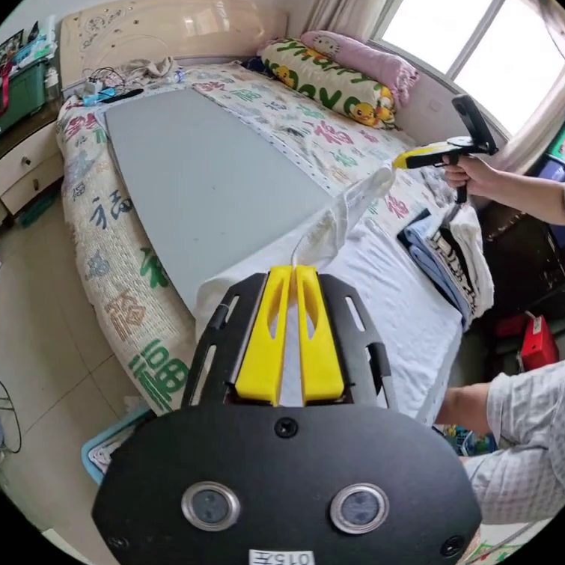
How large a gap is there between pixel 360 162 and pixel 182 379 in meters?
1.178

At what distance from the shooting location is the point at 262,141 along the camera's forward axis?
0.796 meters

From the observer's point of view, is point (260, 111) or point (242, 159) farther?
point (260, 111)

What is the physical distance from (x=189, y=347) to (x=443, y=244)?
2.944 feet

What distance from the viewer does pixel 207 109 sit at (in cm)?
84.2

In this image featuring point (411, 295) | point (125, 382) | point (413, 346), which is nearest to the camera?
point (413, 346)

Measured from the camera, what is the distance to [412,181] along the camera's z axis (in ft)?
3.494

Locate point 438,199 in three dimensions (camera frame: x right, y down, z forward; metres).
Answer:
(0.994, -0.512, 1.053)

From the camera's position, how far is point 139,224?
1.694 ft

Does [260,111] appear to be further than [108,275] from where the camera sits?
Yes

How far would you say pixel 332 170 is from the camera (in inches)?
33.01

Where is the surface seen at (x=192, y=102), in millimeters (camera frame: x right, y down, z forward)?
(-531, -1008, 862)

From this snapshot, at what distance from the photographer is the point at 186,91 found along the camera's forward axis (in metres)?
0.920

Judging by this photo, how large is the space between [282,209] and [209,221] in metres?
0.229

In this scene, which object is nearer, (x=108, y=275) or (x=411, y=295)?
(x=108, y=275)

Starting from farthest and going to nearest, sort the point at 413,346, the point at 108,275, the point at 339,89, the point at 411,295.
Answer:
the point at 339,89 → the point at 411,295 → the point at 413,346 → the point at 108,275

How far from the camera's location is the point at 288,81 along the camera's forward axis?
4.289 feet

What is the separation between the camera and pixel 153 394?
37.6cm

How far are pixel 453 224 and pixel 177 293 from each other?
0.956 meters

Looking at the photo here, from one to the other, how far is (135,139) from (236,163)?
48.8cm

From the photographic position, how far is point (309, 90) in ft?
4.180

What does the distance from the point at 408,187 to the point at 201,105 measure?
1.270 meters

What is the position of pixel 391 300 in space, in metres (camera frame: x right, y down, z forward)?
(0.328, 0.059, 0.590)
